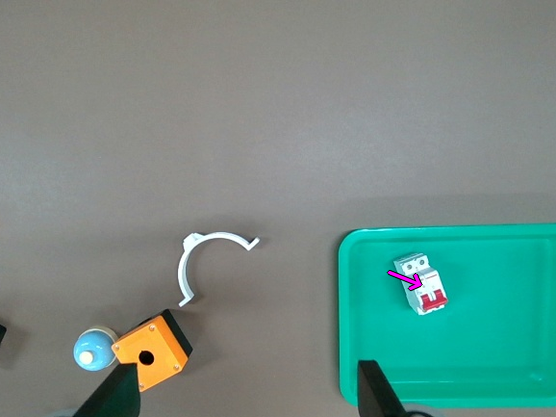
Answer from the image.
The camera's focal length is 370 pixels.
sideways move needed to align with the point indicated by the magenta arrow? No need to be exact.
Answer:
Right by 204 mm.
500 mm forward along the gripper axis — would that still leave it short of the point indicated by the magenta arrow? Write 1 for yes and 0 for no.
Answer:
0
